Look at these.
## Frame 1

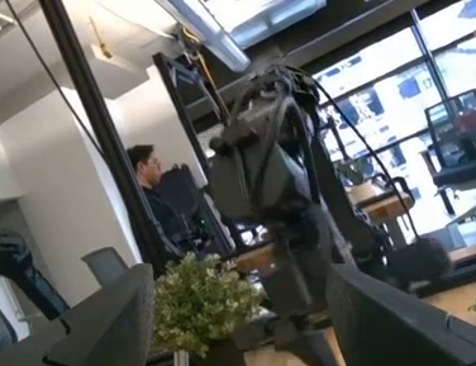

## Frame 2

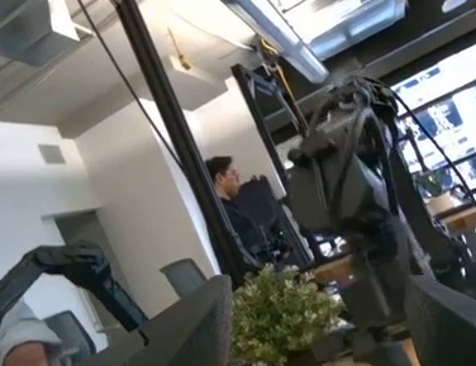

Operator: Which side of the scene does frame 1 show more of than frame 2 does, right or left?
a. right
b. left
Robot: a
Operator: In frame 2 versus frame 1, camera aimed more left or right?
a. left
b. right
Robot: a
